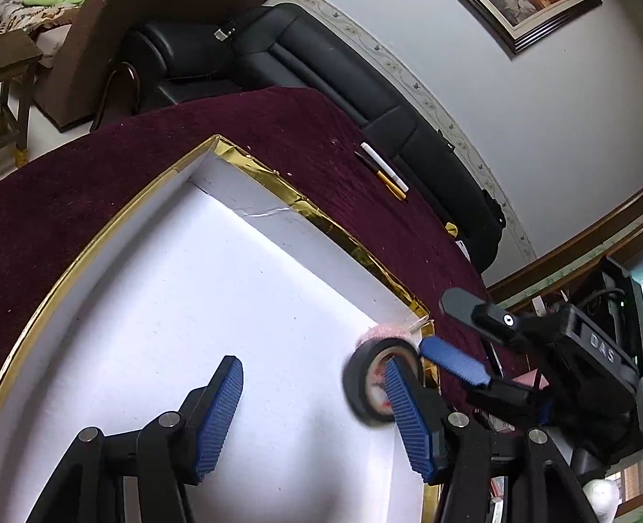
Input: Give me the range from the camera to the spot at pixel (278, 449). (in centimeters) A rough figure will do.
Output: 13 cm
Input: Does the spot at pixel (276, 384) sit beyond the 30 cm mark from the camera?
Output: nope
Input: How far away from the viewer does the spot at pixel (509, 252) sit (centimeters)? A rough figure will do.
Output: 167 cm
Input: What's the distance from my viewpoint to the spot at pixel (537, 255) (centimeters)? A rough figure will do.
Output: 161 cm
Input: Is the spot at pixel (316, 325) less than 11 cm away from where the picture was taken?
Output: nope
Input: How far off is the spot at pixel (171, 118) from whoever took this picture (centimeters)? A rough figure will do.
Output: 19 cm
